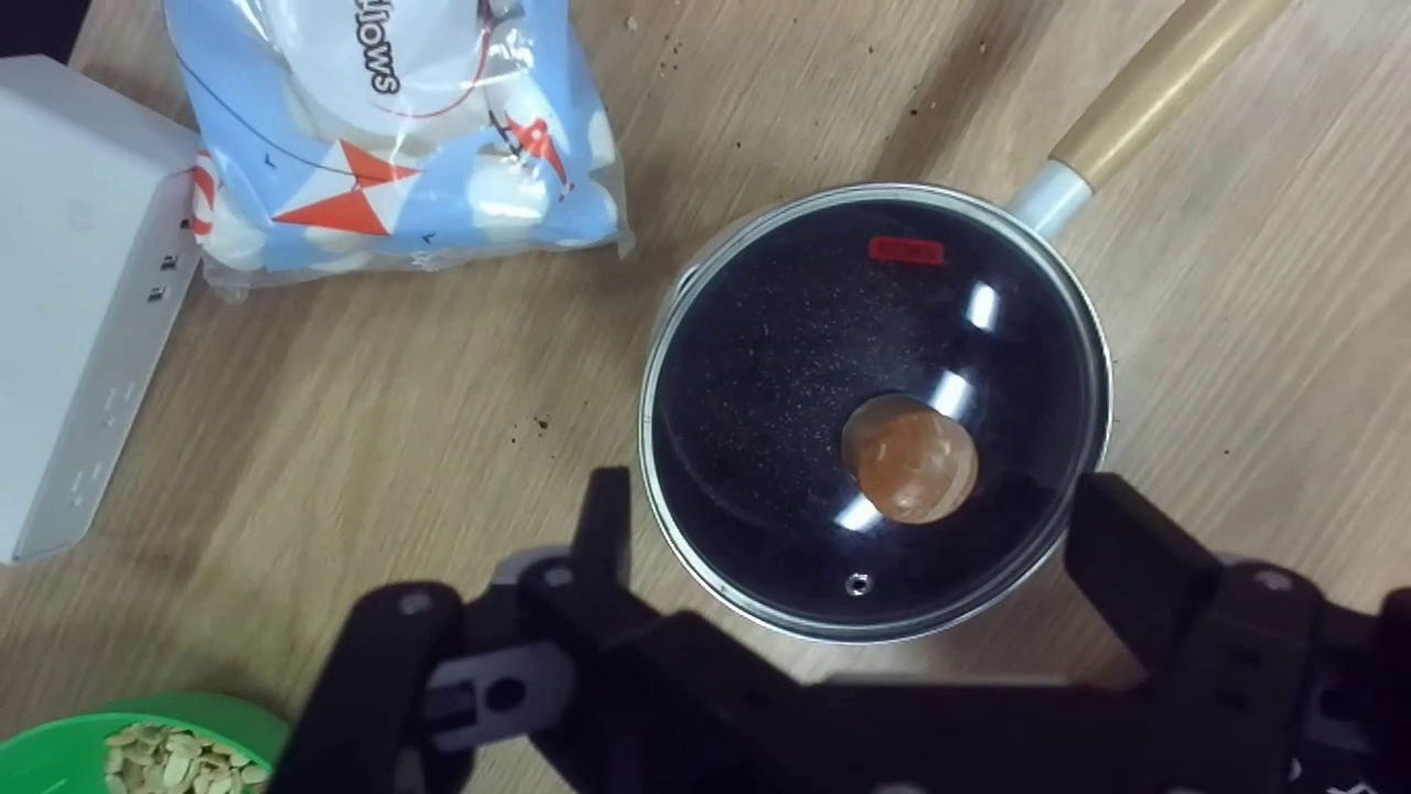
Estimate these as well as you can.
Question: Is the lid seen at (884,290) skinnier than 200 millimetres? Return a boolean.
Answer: true

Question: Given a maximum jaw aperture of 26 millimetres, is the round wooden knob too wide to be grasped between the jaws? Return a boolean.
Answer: true

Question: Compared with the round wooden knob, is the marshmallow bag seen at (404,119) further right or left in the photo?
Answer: left

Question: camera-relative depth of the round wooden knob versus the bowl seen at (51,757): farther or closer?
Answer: closer

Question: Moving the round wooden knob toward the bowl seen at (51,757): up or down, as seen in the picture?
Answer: down

